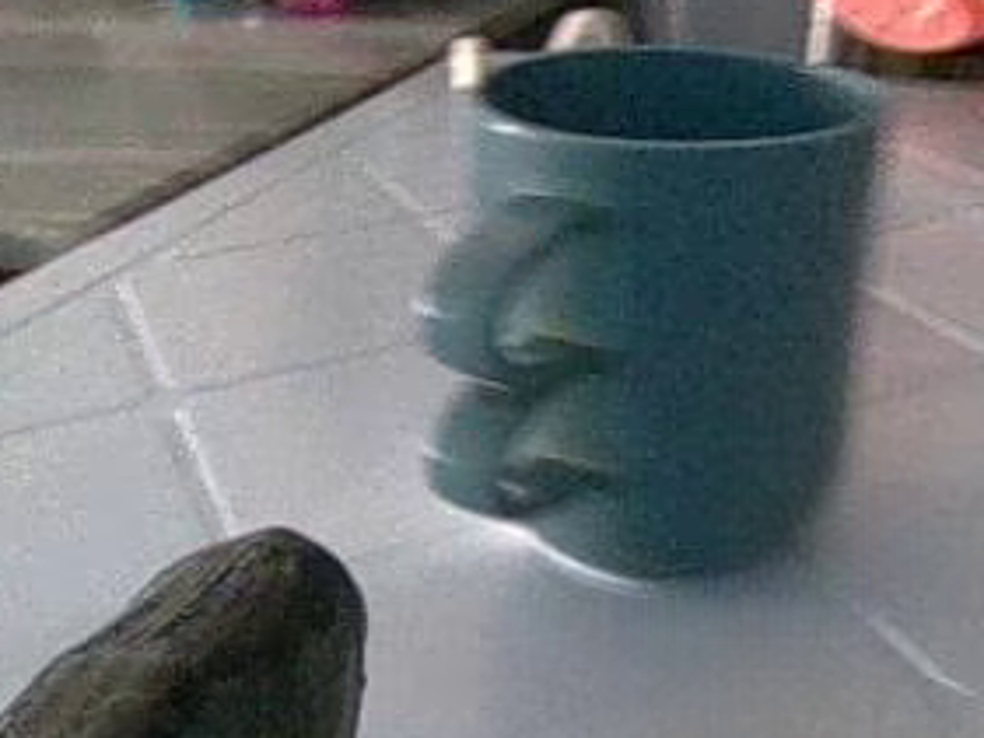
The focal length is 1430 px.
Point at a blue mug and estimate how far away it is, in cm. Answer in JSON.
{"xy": [646, 306], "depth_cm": 23.7}
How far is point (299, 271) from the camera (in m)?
0.44
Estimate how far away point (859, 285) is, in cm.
25.7
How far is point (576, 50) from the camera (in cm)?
27.4
